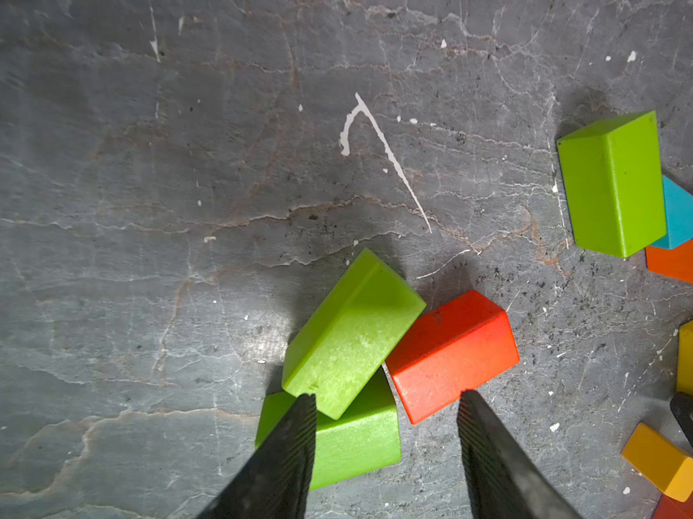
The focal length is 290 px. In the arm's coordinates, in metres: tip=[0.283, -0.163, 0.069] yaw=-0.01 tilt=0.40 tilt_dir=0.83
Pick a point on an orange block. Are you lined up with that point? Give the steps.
Orange block: at (681, 267)
Going straight down, the gripper lands at: (369, 367)
Offset right in the image ≈ 0.190 m
Offset up in the image ≈ 0.027 m
Image right, in the arm's axes = (cos(yaw), sin(yaw)) = (cos(-0.01), sin(-0.01)) = (1.000, -0.010)
Image up, in the arm's axes = (-sin(yaw), cos(yaw)) = (0.010, 1.000)
Move = offset right × image right + offset up × image up = 0.190 × (1.000, -0.010) + 0.027 × (0.010, 1.000) = (0.190, 0.025) m
New position = tip + move = (0.283, -0.163) + (0.190, 0.025) = (0.473, -0.138) m
Length of the move = √(0.190² + 0.025²) = 0.192 m
Lined up (within 0.02 m)? 0.192 ≥ 0.02, so no
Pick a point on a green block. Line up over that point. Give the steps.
Green block: at (609, 154)
Going straight down, the gripper lands at: (369, 367)
Offset right in the image ≈ 0.111 m
Offset up in the image ≈ 0.083 m
Image right, in the arm's axes = (cos(yaw), sin(yaw)) = (cos(-0.01), sin(-0.01)) = (1.000, -0.010)
Image up, in the arm's axes = (-sin(yaw), cos(yaw)) = (0.010, 1.000)
Move = offset right × image right + offset up × image up = 0.111 × (1.000, -0.010) + 0.083 × (0.010, 1.000) = (0.112, 0.082) m
New position = tip + move = (0.283, -0.163) + (0.112, 0.082) = (0.395, -0.081) m
Length of the move = √(0.112² + 0.082²) = 0.139 m
Lined up before the move (within 0.02 m)? 0.139 ≥ 0.02, so no
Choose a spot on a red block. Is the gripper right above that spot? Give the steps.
Red block: at (456, 348)
Going straight down, the gripper lands at: (369, 367)
Offset right in the image ≈ 0.040 m
Offset up in the image ≈ 0.002 m
Image right, in the arm's axes = (cos(yaw), sin(yaw)) = (cos(-0.01), sin(-0.01)) = (1.000, -0.010)
Image up, in the arm's axes = (-sin(yaw), cos(yaw)) = (0.010, 1.000)
Move = offset right × image right + offset up × image up = 0.040 × (1.000, -0.010) + 0.002 × (0.010, 1.000) = (0.040, 0.002) m
New position = tip + move = (0.283, -0.163) + (0.040, 0.002) = (0.323, -0.161) m
Length of the move = √(0.040² + 0.002²) = 0.040 m
Lined up (within 0.02 m)? 0.040 ≥ 0.02, so no
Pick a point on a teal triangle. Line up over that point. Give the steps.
Teal triangle: at (690, 219)
Going straight down, the gripper lands at: (369, 367)
Offset right in the image ≈ 0.170 m
Offset up in the image ≈ 0.055 m
Image right, in the arm's axes = (cos(yaw), sin(yaw)) = (cos(-0.01), sin(-0.01)) = (1.000, -0.010)
Image up, in the arm's axes = (-sin(yaw), cos(yaw)) = (0.010, 1.000)
Move = offset right × image right + offset up × image up = 0.170 × (1.000, -0.010) + 0.055 × (0.010, 1.000) = (0.171, 0.053) m
New position = tip + move = (0.283, -0.163) + (0.171, 0.053) = (0.454, -0.110) m
Length of the move = √(0.171² + 0.053²) = 0.179 m
Lined up before the move (within 0.02 m)? 0.179 ≥ 0.02, so no
